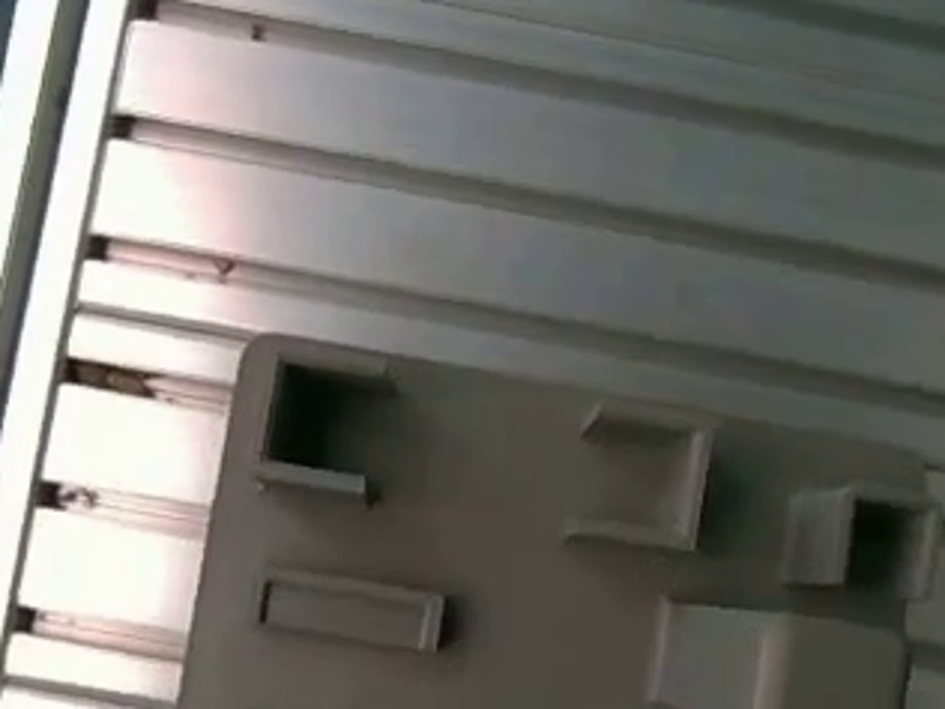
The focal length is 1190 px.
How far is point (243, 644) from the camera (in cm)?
36.2
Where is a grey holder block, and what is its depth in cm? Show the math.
Position in the image: (856, 536)
Edges: (788, 528), (936, 549)
Apparent span = √((936 - 788)² + (549 - 528)²) = 149 px
True span ≈ 4.4 cm
Depth = focal length · true span / apparent span = 1190 · 4.4 / 149 = 35.1 cm
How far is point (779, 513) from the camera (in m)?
0.370
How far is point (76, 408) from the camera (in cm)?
37.2
